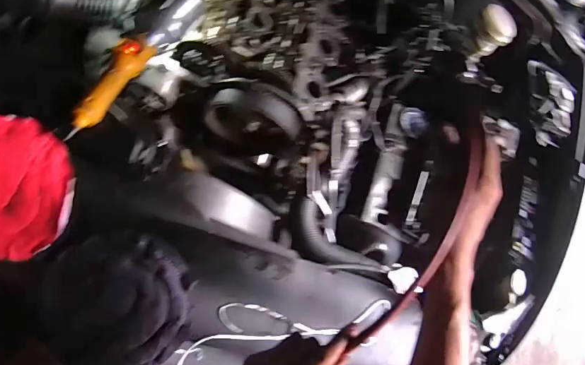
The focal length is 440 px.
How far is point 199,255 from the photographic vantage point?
0.561 m

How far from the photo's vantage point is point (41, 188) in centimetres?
47.5

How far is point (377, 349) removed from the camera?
65.3cm

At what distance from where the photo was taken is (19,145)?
18.21 inches

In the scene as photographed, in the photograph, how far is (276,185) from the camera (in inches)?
30.85

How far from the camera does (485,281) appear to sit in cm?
79.5

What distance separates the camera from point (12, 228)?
46.8 centimetres

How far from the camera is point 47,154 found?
47.3 cm
